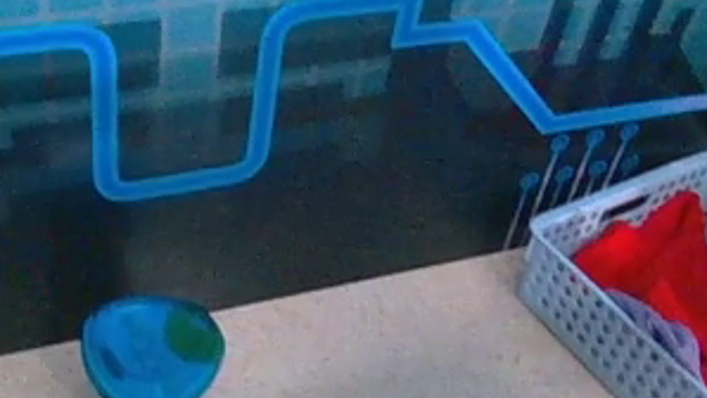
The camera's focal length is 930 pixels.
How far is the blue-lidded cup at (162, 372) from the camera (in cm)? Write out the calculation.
Physical size ≈ 8.9 cm
Edges: (100, 396), (222, 350)
Size in pixels = sqrt((222 - 100)^2 + (396 - 350)^2) = 130 px
Depth = focal length * physical size / size in pixels = 930 * 8.9 / 130 = 63.7 cm
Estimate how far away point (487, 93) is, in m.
0.728
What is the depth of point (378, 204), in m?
0.775
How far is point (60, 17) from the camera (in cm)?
56.2
